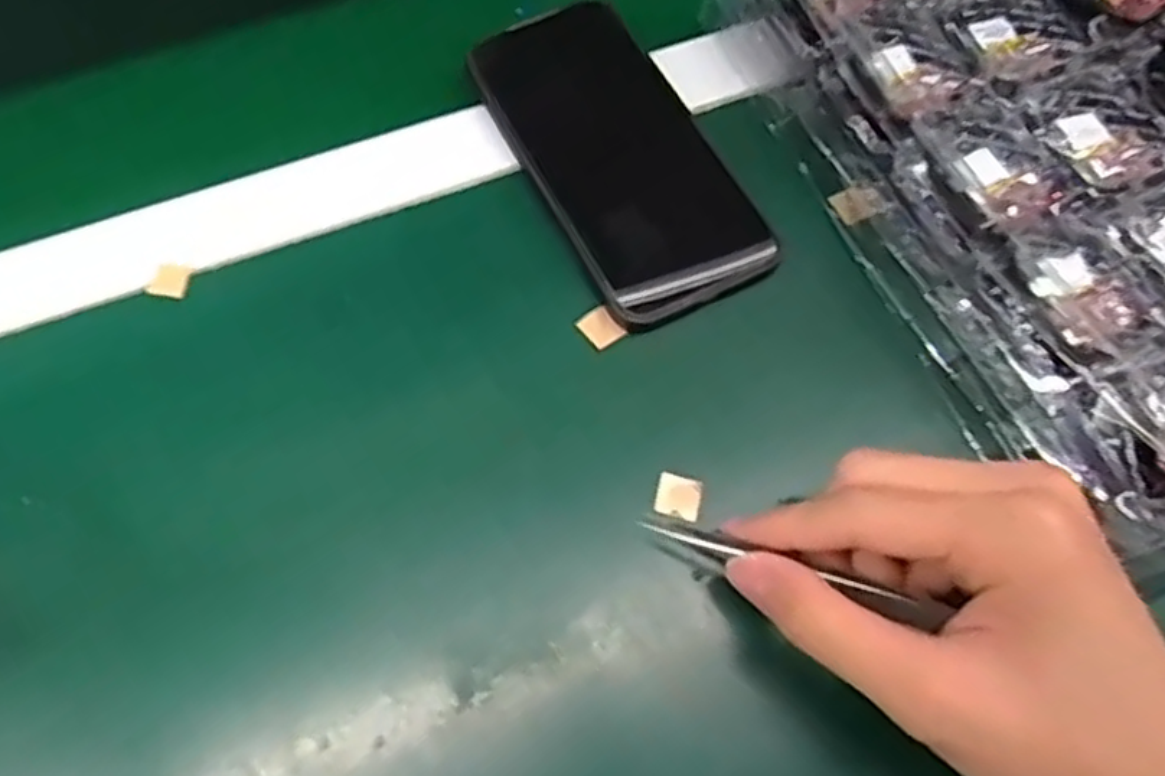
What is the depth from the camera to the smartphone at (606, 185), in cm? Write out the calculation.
Opposite edges: (537, 16), (710, 302)
Physical size across the line of sight: about 14.6 cm
Size in pixels = sqrt((710 - 537)^2 + (302 - 16)^2) = 334 px
Focal length: about 890 px
Depth = focal length * physical size / size in pixels = 890 * 14.6 / 334 = 38.9 cm
